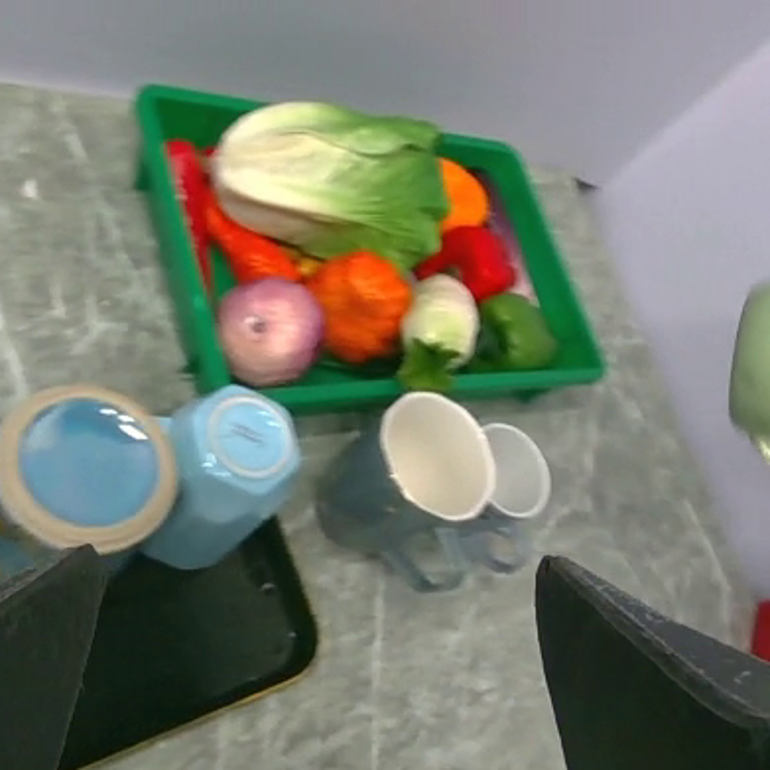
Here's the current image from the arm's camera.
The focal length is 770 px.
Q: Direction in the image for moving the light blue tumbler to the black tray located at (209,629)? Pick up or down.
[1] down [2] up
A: [1]
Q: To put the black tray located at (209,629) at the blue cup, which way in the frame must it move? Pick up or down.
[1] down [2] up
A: [2]
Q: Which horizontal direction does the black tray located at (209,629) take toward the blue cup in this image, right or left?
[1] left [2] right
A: [1]
